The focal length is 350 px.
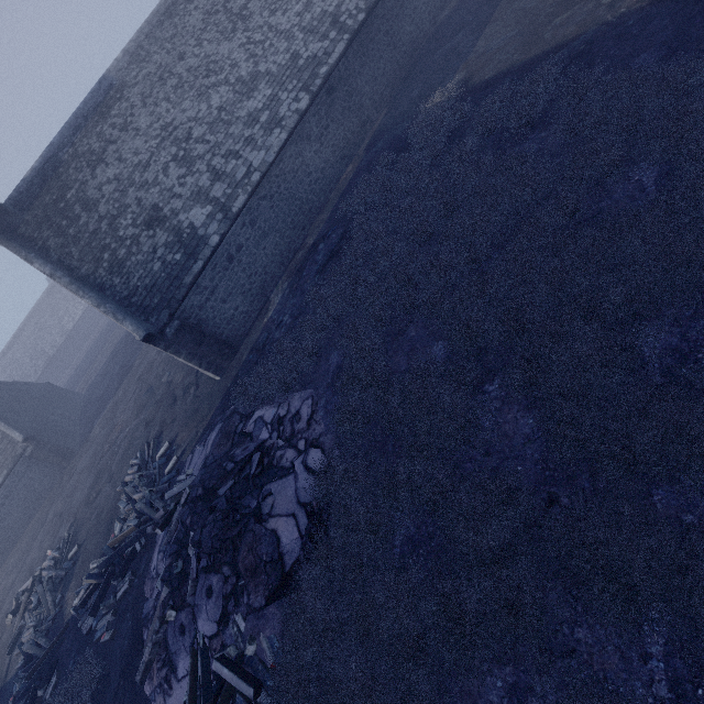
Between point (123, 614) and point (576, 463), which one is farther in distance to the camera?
point (123, 614)

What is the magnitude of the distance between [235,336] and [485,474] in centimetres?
1188

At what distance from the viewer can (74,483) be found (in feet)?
72.5

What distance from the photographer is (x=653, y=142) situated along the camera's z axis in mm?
6055

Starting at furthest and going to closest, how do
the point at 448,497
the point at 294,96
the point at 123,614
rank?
1. the point at 294,96
2. the point at 123,614
3. the point at 448,497

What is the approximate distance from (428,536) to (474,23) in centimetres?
1862

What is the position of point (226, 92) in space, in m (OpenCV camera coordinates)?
(-5.27, -10.83, 14.72)

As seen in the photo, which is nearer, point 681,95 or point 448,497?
point 448,497

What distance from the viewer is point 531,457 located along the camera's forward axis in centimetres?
521

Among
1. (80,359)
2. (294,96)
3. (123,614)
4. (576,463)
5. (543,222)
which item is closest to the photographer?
(576,463)

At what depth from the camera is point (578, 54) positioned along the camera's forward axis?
8.89m

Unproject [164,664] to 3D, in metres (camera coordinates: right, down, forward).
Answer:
(-4.40, 7.33, 8.25)

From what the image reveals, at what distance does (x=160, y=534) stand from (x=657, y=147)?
14866 mm

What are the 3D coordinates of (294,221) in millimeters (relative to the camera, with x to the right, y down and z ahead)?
(-2484, -5607, 15141)

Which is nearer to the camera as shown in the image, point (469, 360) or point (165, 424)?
point (469, 360)

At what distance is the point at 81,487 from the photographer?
20484mm

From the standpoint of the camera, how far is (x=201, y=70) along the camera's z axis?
15.1 metres

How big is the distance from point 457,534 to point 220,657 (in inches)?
220

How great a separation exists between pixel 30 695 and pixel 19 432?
1842 centimetres

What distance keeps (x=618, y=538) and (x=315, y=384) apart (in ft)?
23.5

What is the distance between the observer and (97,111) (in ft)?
49.8

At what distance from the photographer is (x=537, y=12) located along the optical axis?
11.2 m

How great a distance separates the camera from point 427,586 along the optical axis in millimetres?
5332
